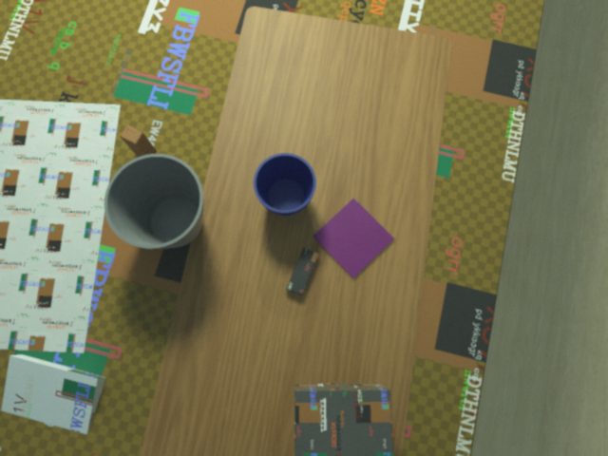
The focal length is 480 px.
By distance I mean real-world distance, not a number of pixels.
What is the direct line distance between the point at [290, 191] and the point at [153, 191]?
154 mm
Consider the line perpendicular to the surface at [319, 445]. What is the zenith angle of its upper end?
0°
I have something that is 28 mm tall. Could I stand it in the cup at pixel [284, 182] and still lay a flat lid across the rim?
Yes
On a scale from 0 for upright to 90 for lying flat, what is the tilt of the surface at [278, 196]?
90°
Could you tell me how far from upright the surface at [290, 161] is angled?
9°
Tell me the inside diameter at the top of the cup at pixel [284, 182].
61 mm
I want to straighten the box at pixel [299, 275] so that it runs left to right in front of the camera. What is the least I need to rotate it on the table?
68°
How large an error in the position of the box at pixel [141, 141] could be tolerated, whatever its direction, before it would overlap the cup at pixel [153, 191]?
39 mm
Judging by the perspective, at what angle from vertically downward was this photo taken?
13°
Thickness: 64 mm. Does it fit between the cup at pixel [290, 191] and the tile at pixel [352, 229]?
No
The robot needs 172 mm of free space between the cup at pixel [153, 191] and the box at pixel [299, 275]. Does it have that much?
No
